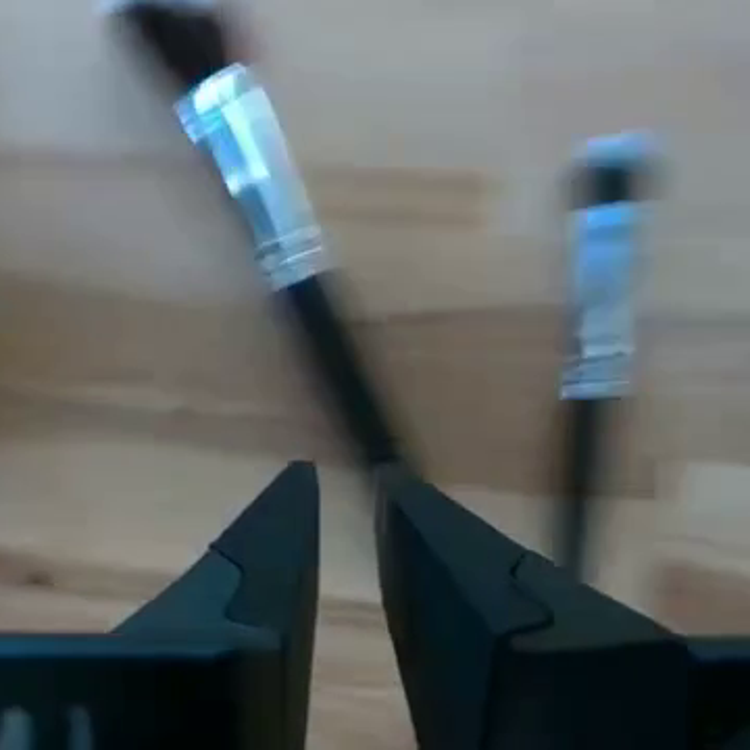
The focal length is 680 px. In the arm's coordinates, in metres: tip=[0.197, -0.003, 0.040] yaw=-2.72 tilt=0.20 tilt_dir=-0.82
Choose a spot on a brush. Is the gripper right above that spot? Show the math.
Brush: pixel (609, 180)
Where the gripper would land: (350, 433)
Gap right in the picture ≈ 0.054 m
Gap up in the picture ≈ 0.056 m
Picture right, in the arm's axes = (cos(yaw), sin(yaw)) = (cos(-2.72), sin(-2.72)) = (-0.912, -0.409)
Picture up, in the arm's axes = (-sin(yaw), cos(yaw)) = (0.409, -0.912)
Move = gap right · picture right + gap up · picture up = 0.054 · (-0.912, -0.409) + 0.056 · (0.409, -0.912) = (-0.026, -0.073) m
Target = tip + move = (0.197, -0.003) + (-0.026, -0.073) = (0.171, -0.076) m
Distance to move = √((-0.026)² + (-0.073)²) = 0.077 m
Lined up (within 0.02 m)? 0.077 ≥ 0.02, so no
